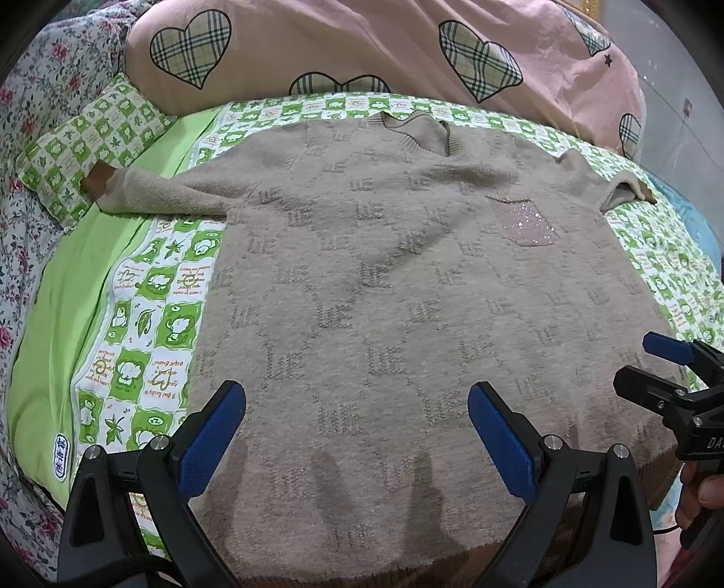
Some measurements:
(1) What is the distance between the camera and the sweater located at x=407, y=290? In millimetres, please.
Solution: 213 mm
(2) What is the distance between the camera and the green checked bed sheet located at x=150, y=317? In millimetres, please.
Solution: 196 mm
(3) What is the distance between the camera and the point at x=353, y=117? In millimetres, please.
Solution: 398 mm
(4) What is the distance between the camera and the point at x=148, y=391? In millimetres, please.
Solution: 161 mm
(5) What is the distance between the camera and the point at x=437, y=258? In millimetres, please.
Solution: 234 mm
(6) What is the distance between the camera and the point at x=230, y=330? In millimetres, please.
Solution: 190 mm
